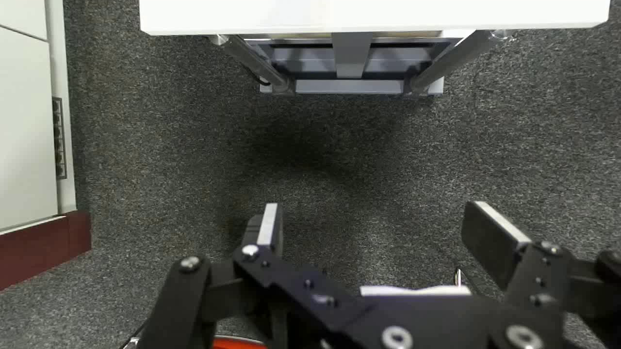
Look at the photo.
Taking depth into account, pixel 299,123 and pixel 552,175 are 0.886 m apart.
Pixel 299,123 appears at a camera distance of 1.206 m.
From the lens, pixel 349,130 is about 1.189 m away.
Pixel 398,211 sits 1.202 m from the camera.
The actual distance between pixel 397,158 and pixel 349,130 is close to 0.198 m.
Looking through the camera, pixel 397,158 is about 1.181 m away.
The picture puts pixel 307,66 at a depth of 1.077 m.
